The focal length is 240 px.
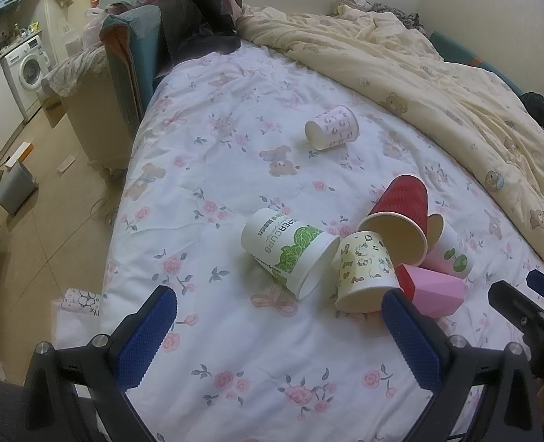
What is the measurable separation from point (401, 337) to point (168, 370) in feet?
0.627

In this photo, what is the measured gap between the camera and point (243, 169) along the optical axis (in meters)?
0.336

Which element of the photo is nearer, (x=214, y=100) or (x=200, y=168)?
(x=200, y=168)

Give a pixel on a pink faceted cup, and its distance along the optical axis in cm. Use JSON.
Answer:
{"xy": [431, 288], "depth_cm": 20.0}

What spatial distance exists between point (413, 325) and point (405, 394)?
195 millimetres

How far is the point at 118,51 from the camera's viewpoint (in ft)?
0.994

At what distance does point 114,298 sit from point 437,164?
556 mm

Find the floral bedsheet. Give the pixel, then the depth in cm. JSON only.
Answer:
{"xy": [238, 361], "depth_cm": 19.5}

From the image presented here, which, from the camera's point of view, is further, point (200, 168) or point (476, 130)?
point (476, 130)

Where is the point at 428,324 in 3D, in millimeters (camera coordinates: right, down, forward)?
(59, 40, 72)

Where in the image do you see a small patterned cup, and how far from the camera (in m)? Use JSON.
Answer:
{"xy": [332, 127], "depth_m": 0.351}

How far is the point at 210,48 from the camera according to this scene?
617 millimetres

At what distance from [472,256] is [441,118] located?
33.9 cm

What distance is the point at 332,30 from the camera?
831mm

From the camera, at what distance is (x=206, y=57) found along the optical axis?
0.541 metres

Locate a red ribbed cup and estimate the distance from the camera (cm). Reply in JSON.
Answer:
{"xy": [399, 217], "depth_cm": 22.2}

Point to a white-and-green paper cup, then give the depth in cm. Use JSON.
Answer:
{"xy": [287, 250], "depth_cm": 21.1}

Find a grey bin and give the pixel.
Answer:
(15, 183)

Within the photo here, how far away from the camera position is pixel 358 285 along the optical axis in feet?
0.665

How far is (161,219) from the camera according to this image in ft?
0.864

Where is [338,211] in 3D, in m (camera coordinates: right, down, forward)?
(0.090, -0.013, 0.318)

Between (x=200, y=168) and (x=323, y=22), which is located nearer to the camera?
(x=200, y=168)

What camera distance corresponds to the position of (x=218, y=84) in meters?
0.462
